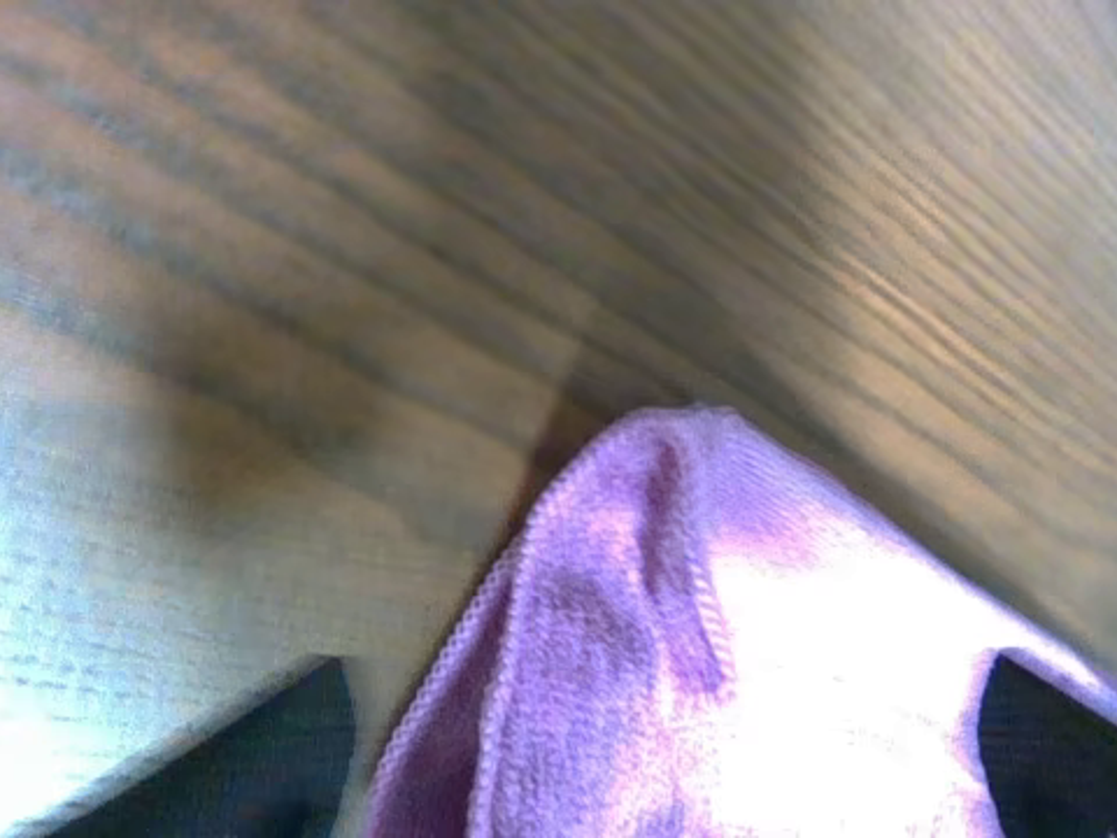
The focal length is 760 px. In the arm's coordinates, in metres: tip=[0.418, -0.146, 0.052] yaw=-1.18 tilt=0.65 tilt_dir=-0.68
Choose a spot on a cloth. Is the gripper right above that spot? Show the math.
Cloth: pixel (717, 662)
Going straight down, the gripper lands at: (471, 551)
Offset right in the image ≈ 0.056 m
Offset up in the image ≈ -0.035 m
Image right, in the arm's axes = (cos(yaw), sin(yaw)) = (cos(-1.18), sin(-1.18)) = (0.381, -0.925)
Image up, in the arm's axes = (-sin(yaw), cos(yaw)) = (0.925, 0.381)
Move = offset right * image right + offset up * image up = 0.056 * (0.381, -0.925) + (-0.035) * (0.925, 0.381) = (-0.011, -0.065) m
New position = tip + move = (0.418, -0.146) + (-0.011, -0.065) = (0.407, -0.211) m
Distance to move = sqrt((-0.011)^2 + (-0.065)^2) = 0.066 m
Lined up (within 0.02 m)? 0.066 >= 0.02, so no
